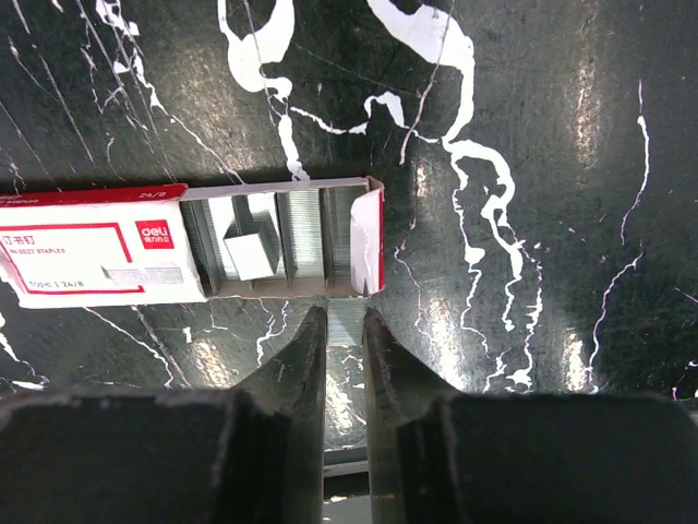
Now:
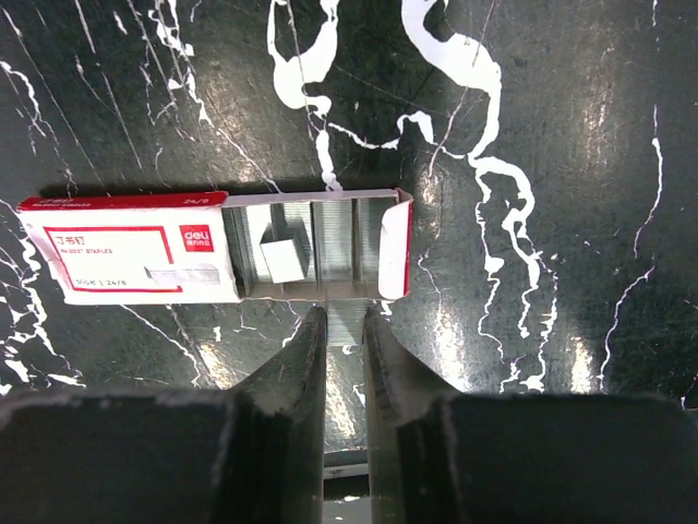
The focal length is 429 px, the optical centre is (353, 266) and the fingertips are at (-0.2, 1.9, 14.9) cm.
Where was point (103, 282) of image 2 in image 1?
[58, 283]
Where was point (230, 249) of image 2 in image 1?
[192, 245]
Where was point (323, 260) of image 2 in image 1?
[292, 254]
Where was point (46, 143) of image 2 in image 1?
out of view
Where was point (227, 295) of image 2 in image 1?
[192, 294]
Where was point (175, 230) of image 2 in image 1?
[130, 227]
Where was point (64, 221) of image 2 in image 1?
[11, 219]
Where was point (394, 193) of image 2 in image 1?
[364, 181]
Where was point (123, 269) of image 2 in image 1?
[79, 269]
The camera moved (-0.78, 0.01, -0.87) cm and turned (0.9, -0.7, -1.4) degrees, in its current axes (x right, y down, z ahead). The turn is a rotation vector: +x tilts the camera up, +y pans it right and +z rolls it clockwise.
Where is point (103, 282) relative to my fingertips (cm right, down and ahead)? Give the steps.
In image 1: (58, 283)
Lens distortion: small
With the camera's turn undone = (58, 283) rotated by (-0.9, 0.7, 1.4) degrees = (65, 282)
Parallax in x = 65 − 103 = -38 px
Pixels from centre = 65 − 353 = -288 px
Depth = (focal length × move right − pixels from centre × move ahead) ÷ parallax = (429 × (-0.78) − (-288) × (-0.87)) ÷ (-38) = (-334.62 − 250.56) ÷ (-38) = -585.18 ÷ (-38) = 15.4 cm
Right of the camera = (x − centre x) × depth ÷ focal length = (103 − 353) × 15.4 ÷ 429 = -9.0 cm
Down from the camera = (y − centre y) × depth ÷ focal length = (282 − 266) × 15.4 ÷ 429 = 0.6 cm
Offset = (right, down, depth) − fingertips = (-9.0, 0.6, 15.4) − (-0.2, 1.9, 14.9) = (-8.8, -1.3, 0.5) cm
Between the fingers? no
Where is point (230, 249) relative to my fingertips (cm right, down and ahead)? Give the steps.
In image 1: (192, 245)
Lens distortion: small
With the camera's turn undone = (192, 245) rotated by (-0.9, 0.7, 1.4) degrees = (199, 248)
Parallax in x = 199 − 230 = -31 px
Pixels from centre = 199 − 353 = -154 px
Depth = (focal length × move right − pixels from centre × move ahead) ÷ parallax = (429 × (-0.78) − (-154) × (-0.87)) ÷ (-31) = (-334.62 − 133.98) ÷ (-31) = -468.6 ÷ (-31) = 15.1 cm
Right of the camera = (x − centre x) × depth ÷ focal length = (230 − 353) × 15.1 ÷ 429 = -4.3 cm
Down from the camera = (y − centre y) × depth ÷ focal length = (249 − 266) × 15.1 ÷ 429 = -0.6 cm
Offset = (right, down, depth) − fingertips = (-4.3, -0.6, 15.1) − (-0.2, 1.9, 14.9) = (-4.1, -2.5, 0.2) cm
Between the fingers? no
